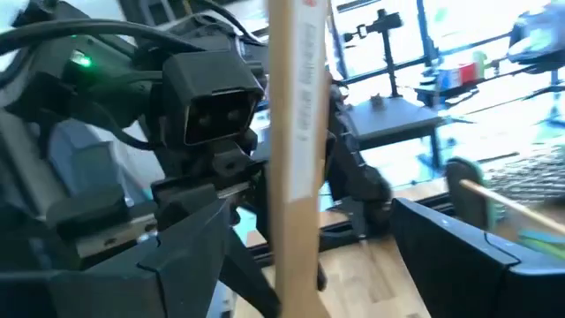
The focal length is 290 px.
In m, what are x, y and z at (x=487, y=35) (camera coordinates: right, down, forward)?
(2.343, -1.449, 3.299)

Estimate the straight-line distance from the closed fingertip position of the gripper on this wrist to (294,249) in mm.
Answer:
41

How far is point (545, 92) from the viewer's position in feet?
11.241

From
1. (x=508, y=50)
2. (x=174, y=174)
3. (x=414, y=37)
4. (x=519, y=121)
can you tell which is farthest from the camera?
(x=414, y=37)

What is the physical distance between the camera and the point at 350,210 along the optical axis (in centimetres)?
76.2

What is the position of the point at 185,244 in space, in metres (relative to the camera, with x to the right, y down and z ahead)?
(-0.025, 0.021, 0.069)

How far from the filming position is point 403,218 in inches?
3.81

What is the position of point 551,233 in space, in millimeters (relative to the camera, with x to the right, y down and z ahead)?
(504, 141, 540)

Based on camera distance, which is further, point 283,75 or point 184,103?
point 184,103

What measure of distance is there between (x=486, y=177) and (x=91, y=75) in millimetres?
649

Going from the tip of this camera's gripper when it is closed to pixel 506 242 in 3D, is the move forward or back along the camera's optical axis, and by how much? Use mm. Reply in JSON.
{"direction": "back", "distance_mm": 40}

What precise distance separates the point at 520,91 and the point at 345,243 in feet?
13.416

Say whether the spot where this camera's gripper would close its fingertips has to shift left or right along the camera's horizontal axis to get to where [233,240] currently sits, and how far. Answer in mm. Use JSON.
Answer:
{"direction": "left", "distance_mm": 40}

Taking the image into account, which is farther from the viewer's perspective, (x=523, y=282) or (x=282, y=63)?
(x=282, y=63)

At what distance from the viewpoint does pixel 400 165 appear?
297.2 centimetres

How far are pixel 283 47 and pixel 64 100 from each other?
0.155 metres

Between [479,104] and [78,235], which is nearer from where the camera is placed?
[78,235]

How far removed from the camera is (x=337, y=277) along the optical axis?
60.0 centimetres

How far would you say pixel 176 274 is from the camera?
65 millimetres

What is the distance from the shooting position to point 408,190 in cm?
82.5

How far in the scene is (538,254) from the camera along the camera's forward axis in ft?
0.209

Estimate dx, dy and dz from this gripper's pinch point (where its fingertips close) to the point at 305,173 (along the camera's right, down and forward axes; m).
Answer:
(-0.002, -0.012, 0.022)

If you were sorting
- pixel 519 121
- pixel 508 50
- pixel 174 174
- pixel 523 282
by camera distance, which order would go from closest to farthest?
1. pixel 523 282
2. pixel 174 174
3. pixel 508 50
4. pixel 519 121

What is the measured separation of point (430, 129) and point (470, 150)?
233.6cm

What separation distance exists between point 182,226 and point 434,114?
1060mm

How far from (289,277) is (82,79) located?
0.574 ft

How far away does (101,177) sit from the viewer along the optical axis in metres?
2.077
